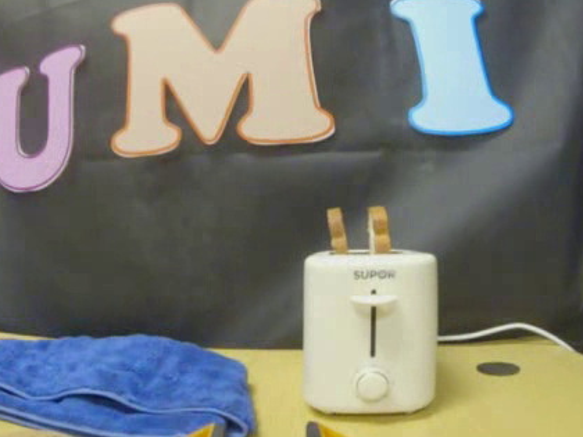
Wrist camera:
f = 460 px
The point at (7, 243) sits 82.9 cm from the camera.
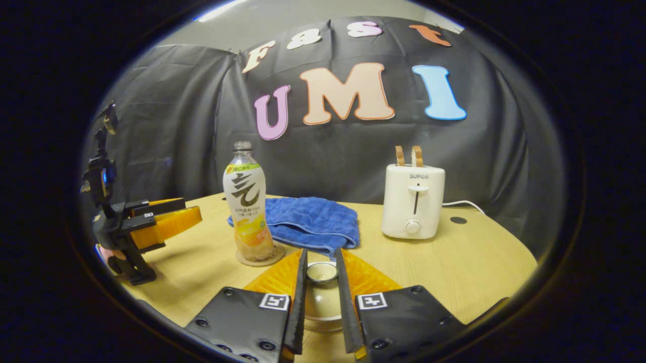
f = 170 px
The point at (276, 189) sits 89.4 cm from the camera.
